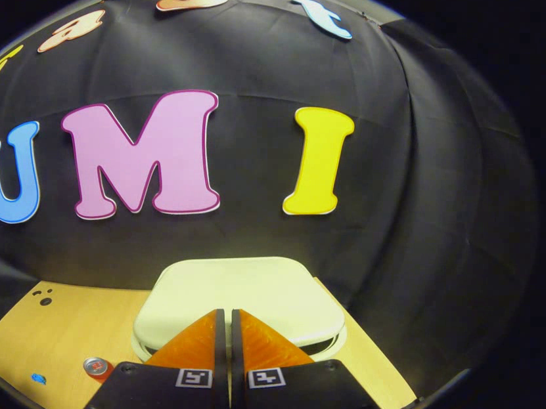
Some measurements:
Taking depth into account, pixel <274, 105> and pixel <135, 170> are thirty-three centimetres apart.
The photo places pixel <167, 377> at a depth of five centimetres.
Pixel <351, 236> and pixel <187, 180> differ in depth, and the closer of them is pixel <187, 180>.
Measured from the camera, pixel <105, 155> is thirty-two centimetres away.
Pixel <205, 100> appears at a camera distance of thirty-seven centimetres.
